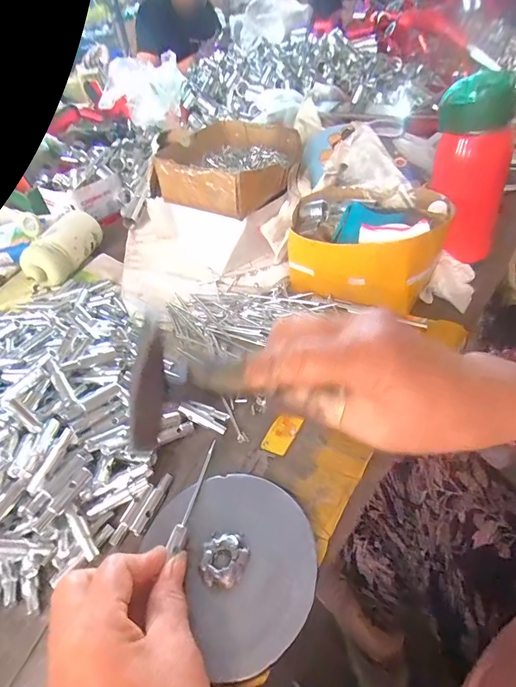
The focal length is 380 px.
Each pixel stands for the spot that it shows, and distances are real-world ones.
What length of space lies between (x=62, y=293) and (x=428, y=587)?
60.3 cm

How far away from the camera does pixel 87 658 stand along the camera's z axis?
18.4 cm

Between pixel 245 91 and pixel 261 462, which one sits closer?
pixel 261 462

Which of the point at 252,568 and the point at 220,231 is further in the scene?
the point at 220,231

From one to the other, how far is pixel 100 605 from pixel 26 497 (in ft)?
0.427

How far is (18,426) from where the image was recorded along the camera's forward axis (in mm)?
312

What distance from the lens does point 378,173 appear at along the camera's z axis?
468 millimetres

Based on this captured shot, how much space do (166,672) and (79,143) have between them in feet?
3.214

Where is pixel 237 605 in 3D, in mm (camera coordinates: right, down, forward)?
(-13, 172, 246)

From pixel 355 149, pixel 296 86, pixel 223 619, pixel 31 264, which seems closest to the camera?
pixel 223 619

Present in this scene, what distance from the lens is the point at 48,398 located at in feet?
1.134

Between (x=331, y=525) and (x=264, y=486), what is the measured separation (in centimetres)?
5.7

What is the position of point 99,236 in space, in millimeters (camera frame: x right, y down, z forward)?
(-273, -185, 650)

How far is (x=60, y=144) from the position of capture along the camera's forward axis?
2.908 feet

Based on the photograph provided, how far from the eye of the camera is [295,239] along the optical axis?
1.420 feet

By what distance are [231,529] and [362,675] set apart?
1.945 feet

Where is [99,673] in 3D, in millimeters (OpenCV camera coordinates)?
(-76, 158, 180)

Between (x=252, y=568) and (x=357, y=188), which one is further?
(x=357, y=188)

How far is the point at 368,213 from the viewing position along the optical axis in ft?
1.418

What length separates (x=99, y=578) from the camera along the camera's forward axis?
0.218 meters

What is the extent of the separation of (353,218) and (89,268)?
0.414 meters

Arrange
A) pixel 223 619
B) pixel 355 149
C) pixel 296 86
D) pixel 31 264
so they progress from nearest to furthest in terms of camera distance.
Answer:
pixel 223 619
pixel 355 149
pixel 31 264
pixel 296 86

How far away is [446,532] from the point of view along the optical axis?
41.6 centimetres
